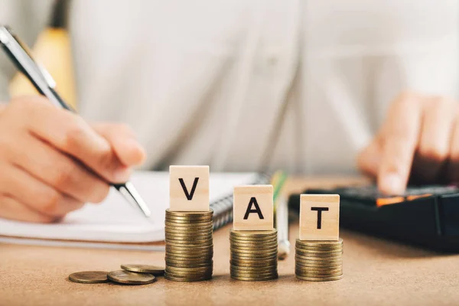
### Say the depth of pixel (125, 178).
444 millimeters.

### Pixel (38, 120) vs the gold coin at (130, 278): how much deeper into the scene is the first?
94 millimeters.

### Give me the depth of pixel (193, 255).
346 millimeters.

### Work out how far pixel (193, 255) is from pixel (125, 178).
112 millimeters.

### At what distance from the camera does pixel (101, 174) appear?
436 millimeters.

